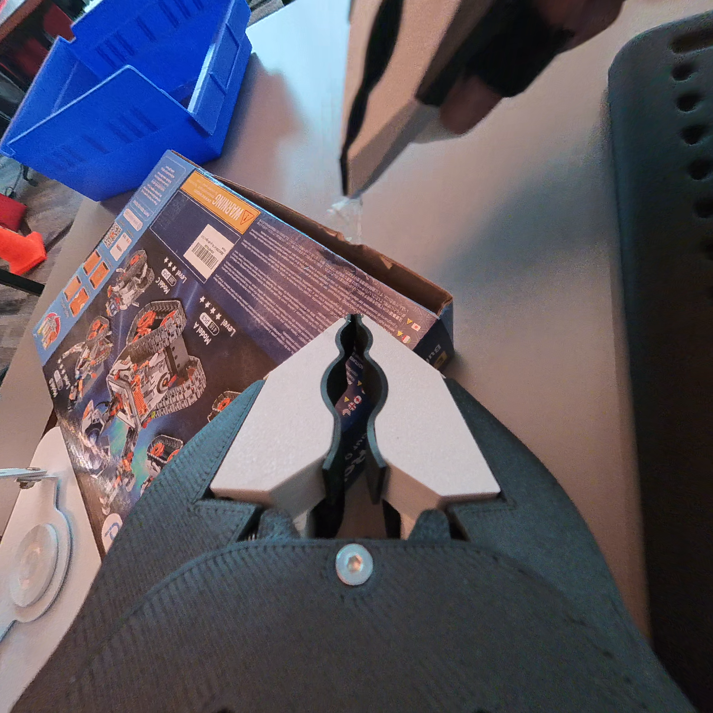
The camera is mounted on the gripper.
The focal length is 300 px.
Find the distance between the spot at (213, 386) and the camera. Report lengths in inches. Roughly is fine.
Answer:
7
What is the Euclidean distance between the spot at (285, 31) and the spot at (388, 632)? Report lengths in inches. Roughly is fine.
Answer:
23
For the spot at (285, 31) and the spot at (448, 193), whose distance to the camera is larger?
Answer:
spot at (285, 31)
